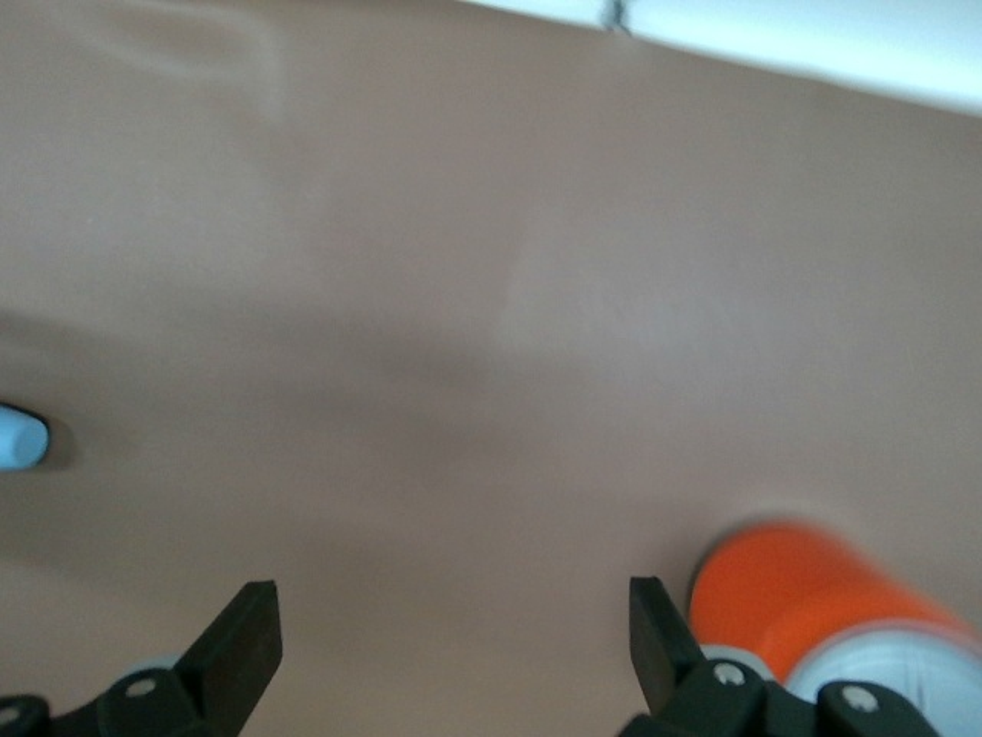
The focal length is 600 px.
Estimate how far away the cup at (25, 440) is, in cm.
64.1
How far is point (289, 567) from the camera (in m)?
0.649
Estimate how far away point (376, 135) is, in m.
0.600
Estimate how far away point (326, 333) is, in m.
0.623
